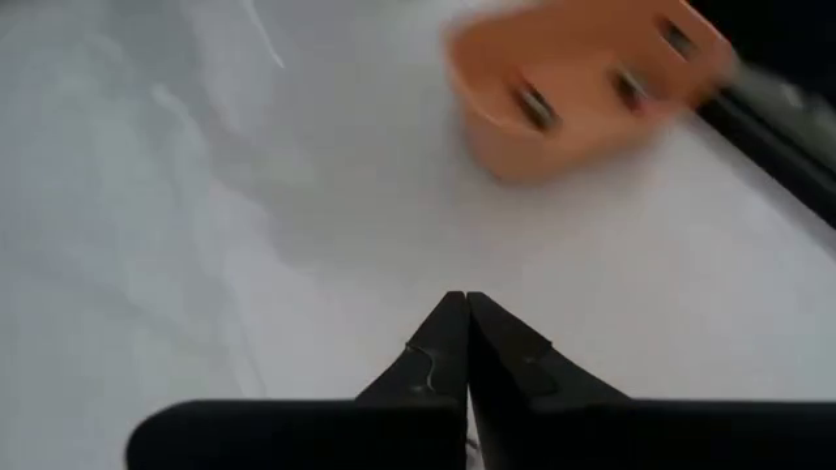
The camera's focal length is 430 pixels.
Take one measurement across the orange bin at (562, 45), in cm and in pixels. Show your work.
Actual size ≈ 15.3 cm
Edges: (464, 114), (716, 31)
Size in the image = √((716 − 464)² + (114 − 31)²) = 265 px
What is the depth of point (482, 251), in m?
0.25
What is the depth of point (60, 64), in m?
0.35
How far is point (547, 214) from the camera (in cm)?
25.7
